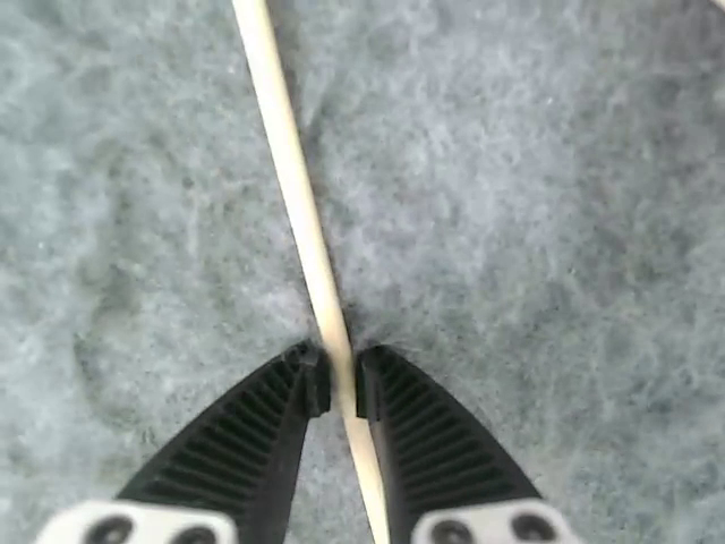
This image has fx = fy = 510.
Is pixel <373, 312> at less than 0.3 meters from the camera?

yes

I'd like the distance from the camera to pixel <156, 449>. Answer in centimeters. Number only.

11.9

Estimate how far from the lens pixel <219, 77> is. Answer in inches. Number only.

3.8

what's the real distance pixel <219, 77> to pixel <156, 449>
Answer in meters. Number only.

0.084

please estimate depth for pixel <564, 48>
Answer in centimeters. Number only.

9.9

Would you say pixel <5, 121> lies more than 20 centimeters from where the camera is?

no

